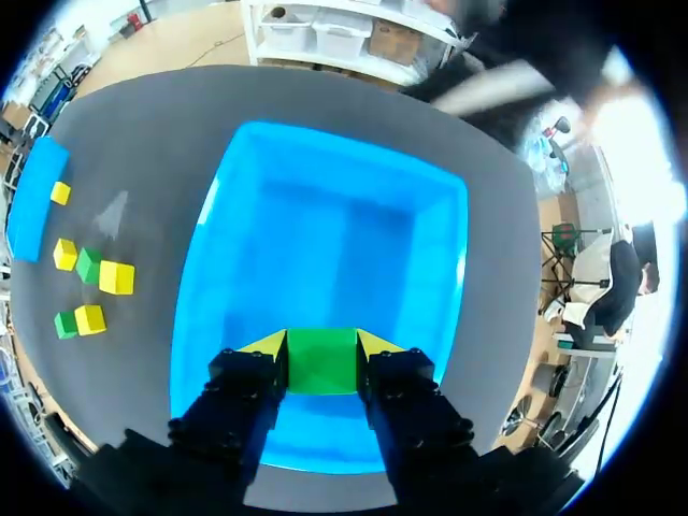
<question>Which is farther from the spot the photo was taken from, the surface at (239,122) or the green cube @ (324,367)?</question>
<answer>the surface at (239,122)</answer>
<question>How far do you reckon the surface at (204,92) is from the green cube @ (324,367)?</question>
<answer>approximately 0.332 m</answer>
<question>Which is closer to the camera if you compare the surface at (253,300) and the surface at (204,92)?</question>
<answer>the surface at (253,300)</answer>
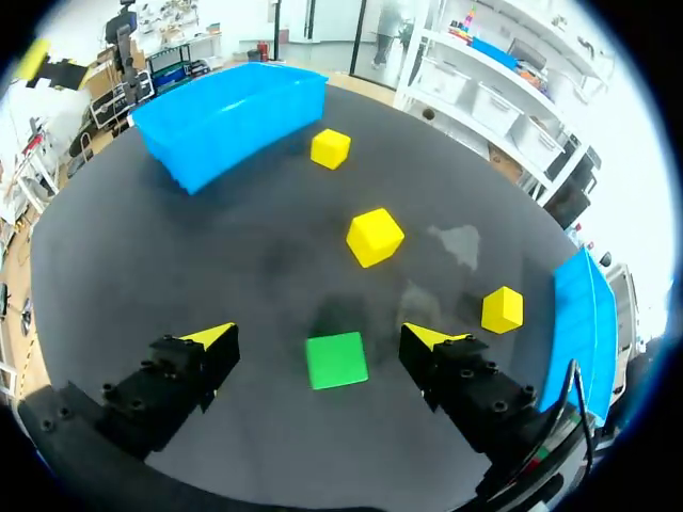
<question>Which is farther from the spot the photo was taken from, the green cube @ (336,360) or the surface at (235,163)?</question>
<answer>the surface at (235,163)</answer>
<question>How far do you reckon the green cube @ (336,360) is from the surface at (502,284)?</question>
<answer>approximately 0.188 m</answer>
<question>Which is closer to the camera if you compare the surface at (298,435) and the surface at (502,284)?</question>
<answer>the surface at (298,435)</answer>
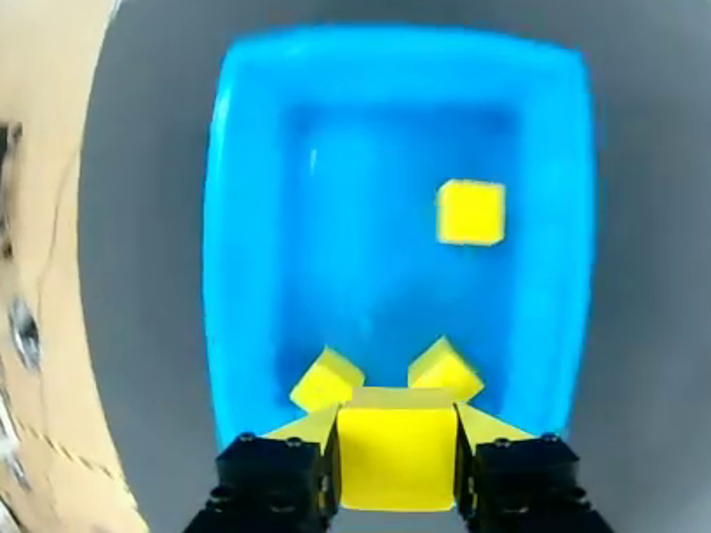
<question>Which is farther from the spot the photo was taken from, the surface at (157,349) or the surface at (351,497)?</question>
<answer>the surface at (157,349)</answer>
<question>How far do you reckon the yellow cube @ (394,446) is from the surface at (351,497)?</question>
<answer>approximately 0.024 m</answer>
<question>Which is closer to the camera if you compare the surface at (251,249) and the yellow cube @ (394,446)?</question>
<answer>the yellow cube @ (394,446)</answer>
